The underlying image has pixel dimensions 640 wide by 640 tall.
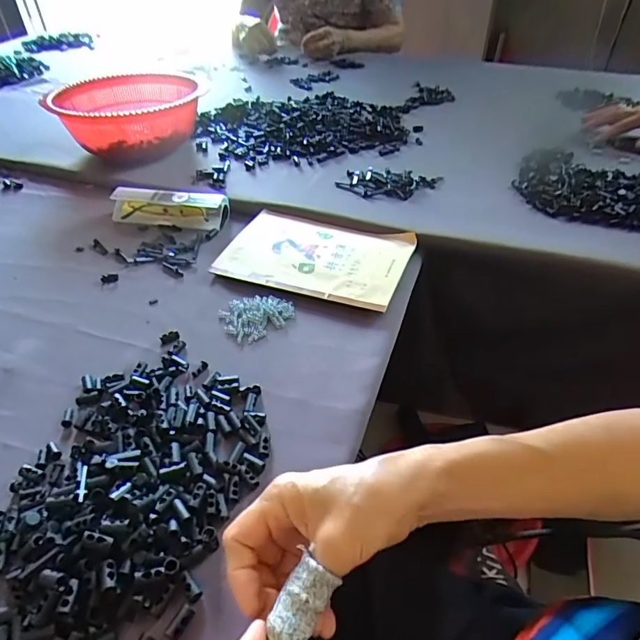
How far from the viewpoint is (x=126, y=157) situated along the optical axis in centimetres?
73.0

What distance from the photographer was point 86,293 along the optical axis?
526 millimetres

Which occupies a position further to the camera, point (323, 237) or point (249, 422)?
point (323, 237)

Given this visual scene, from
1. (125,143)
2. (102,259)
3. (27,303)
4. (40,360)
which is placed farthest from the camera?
(125,143)

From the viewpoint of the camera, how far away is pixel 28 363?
17.53 inches

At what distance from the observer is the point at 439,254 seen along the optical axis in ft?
1.959

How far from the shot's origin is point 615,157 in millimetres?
749

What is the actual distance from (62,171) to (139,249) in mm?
296

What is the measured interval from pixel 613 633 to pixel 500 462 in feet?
0.468

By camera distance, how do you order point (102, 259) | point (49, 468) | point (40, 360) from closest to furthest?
point (49, 468)
point (40, 360)
point (102, 259)

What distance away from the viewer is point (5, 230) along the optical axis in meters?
0.638

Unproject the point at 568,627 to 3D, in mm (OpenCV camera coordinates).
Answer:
(163, 202, 309)

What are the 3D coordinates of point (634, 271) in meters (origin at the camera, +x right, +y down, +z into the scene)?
(0.349, -0.054, 0.522)

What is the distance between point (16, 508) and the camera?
0.331 m

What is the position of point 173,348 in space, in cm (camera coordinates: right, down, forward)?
(-14.0, 2.7, 44.9)

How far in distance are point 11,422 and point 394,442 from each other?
56.4 cm

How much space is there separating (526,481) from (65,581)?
281 mm

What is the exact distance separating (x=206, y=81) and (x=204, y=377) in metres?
1.039

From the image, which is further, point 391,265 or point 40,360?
point 391,265

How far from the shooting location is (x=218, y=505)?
0.324 metres

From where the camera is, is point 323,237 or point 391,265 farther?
point 323,237

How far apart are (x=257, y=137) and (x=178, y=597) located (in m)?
0.710

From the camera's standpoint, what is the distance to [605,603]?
333 millimetres
